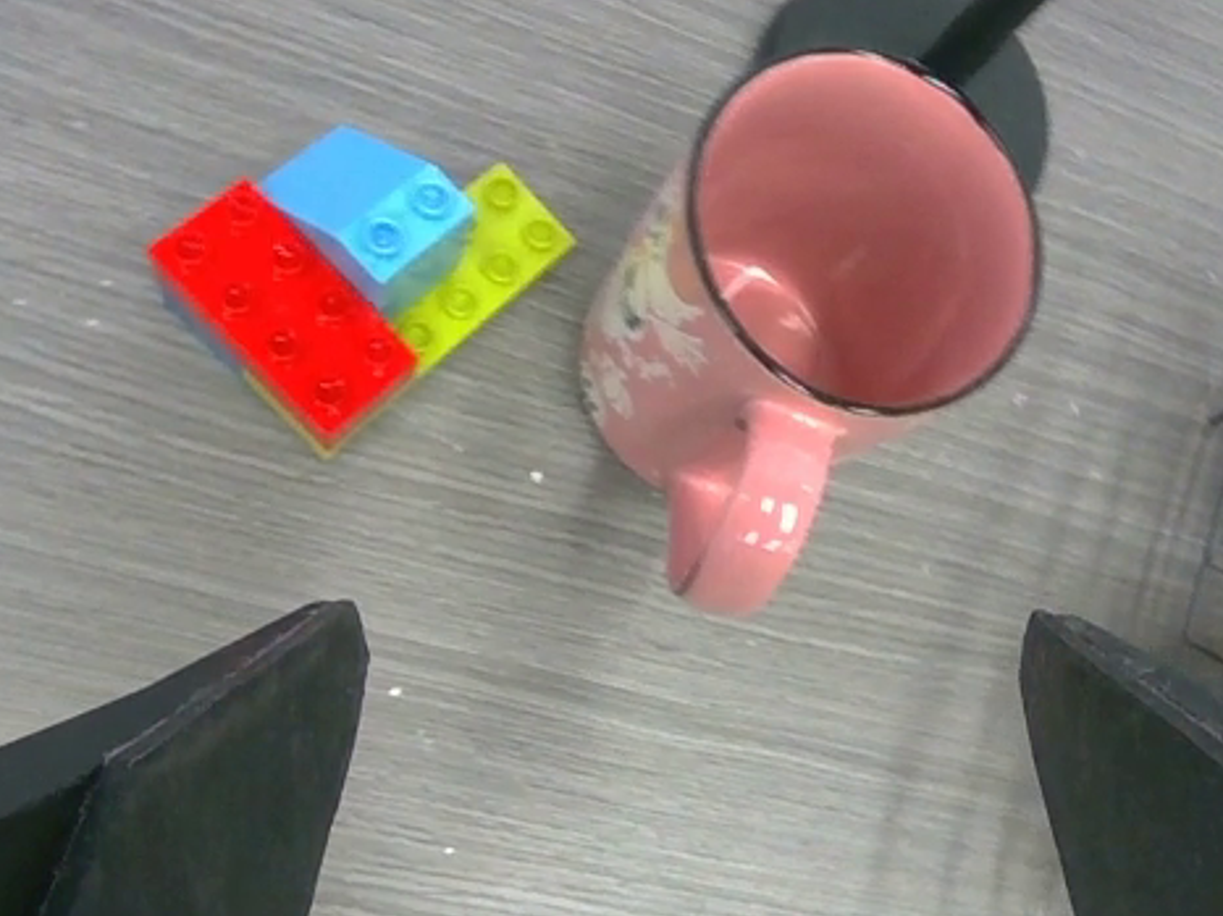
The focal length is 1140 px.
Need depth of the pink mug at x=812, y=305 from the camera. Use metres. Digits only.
0.350
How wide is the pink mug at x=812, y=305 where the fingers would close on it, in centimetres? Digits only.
7.3
